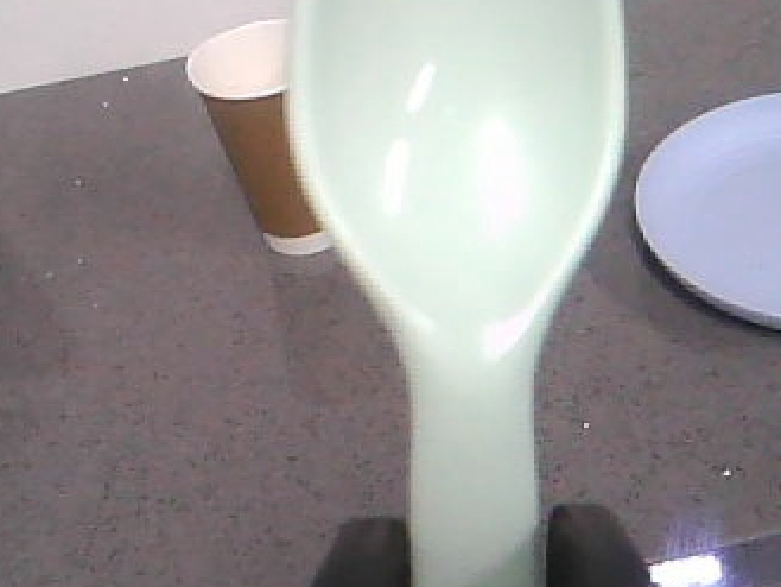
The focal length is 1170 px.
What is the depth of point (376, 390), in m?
0.658
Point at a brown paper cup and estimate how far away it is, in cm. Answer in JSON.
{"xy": [236, 67], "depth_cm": 72.2}
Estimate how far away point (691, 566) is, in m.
0.559
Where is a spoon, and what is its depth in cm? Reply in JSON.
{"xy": [456, 51], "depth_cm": 15.1}
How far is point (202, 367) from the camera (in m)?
0.692
